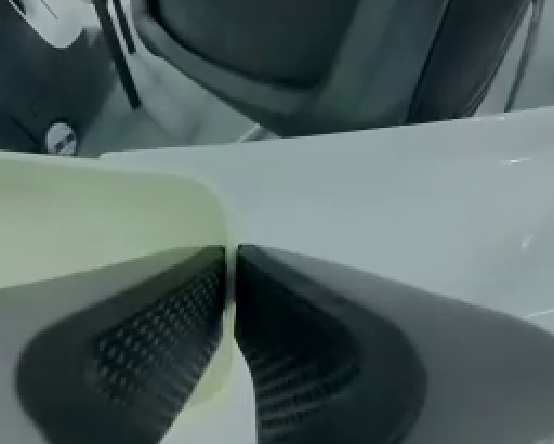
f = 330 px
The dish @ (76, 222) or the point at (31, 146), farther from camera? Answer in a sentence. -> The point at (31, 146) is the more distant one.
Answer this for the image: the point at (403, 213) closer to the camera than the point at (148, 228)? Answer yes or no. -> no
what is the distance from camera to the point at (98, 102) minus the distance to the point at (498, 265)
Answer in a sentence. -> The point at (98, 102) is 0.857 m farther back.
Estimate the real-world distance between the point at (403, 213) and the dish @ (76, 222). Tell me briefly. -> roughly 0.156 m
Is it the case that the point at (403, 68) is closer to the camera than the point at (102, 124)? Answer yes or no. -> yes
